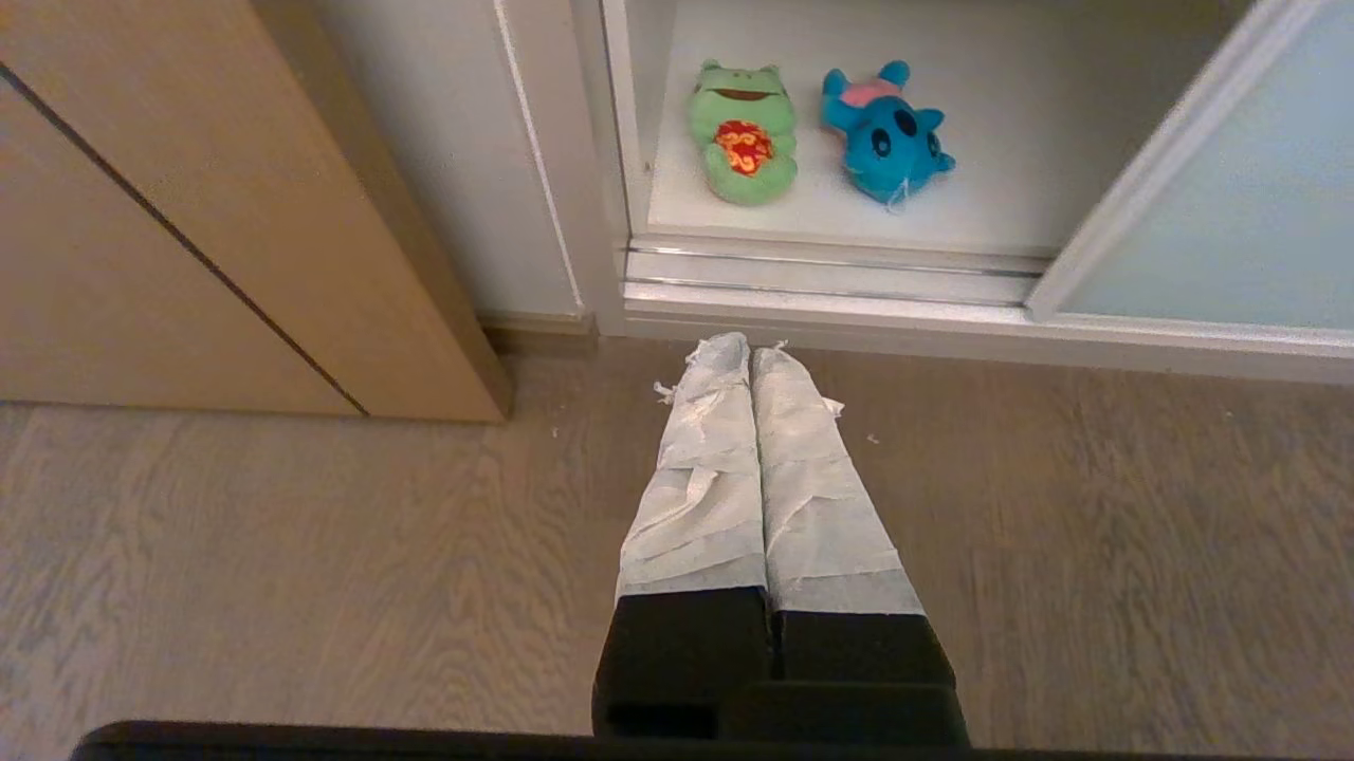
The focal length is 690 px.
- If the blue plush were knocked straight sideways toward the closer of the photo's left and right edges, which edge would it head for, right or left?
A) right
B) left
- A
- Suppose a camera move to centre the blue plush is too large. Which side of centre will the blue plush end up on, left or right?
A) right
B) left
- B
